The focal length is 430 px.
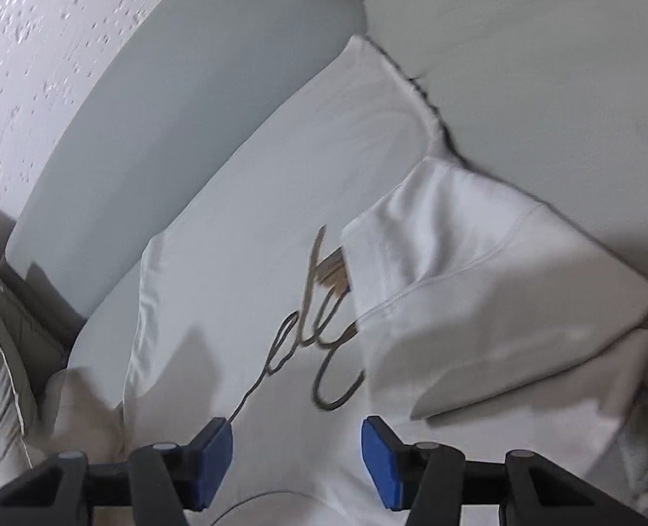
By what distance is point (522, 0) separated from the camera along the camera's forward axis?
211mm

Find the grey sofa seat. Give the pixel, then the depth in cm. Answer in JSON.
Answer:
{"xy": [553, 39], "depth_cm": 18.6}

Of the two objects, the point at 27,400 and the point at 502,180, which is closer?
the point at 502,180

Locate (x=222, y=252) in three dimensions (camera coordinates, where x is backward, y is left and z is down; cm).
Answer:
(-43.5, 10.2, -1.2)

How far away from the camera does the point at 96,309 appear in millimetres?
740

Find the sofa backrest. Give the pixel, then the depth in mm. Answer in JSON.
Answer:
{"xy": [186, 74], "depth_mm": 542}

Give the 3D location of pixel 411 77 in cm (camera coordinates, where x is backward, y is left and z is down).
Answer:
(-36.6, -8.0, -17.1)

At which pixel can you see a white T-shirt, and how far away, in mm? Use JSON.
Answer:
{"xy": [245, 249], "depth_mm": 403}

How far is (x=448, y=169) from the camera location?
9.69 inches

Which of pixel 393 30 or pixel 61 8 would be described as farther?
pixel 61 8

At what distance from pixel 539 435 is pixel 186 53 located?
59.0cm

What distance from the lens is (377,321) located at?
0.708 ft

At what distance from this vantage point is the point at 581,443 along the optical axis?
0.402 feet

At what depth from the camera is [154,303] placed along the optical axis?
0.506 m

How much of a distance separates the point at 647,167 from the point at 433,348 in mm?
122

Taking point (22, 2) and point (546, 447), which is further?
point (22, 2)

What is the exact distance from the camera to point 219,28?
0.507m

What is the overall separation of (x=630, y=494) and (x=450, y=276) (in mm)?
127

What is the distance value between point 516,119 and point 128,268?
0.678m

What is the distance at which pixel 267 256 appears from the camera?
360 millimetres
